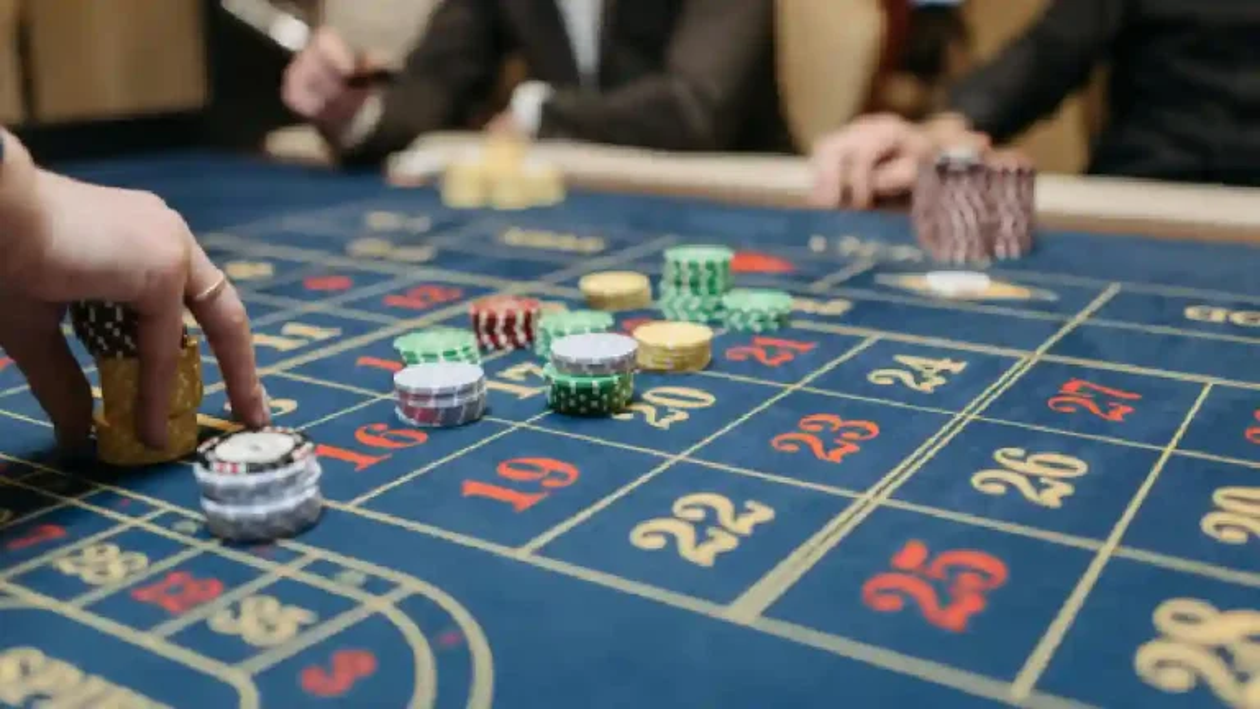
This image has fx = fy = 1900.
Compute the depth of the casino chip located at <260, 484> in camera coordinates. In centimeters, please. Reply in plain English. The casino chip located at <260, 484> lies at roughly 62.4 cm from the camera.
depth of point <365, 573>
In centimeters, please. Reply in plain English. Measured from the camera, point <365, 573> is 61.0 cm away.
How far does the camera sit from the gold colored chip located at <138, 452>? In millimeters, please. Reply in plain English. Relative to the camera, the gold colored chip located at <138, 452> sits at a depth of 699 mm.
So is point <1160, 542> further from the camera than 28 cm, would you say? Yep.
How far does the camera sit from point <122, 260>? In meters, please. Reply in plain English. The distance between the lens and point <122, 260> is 0.641 m.
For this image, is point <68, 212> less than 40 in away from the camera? Yep.
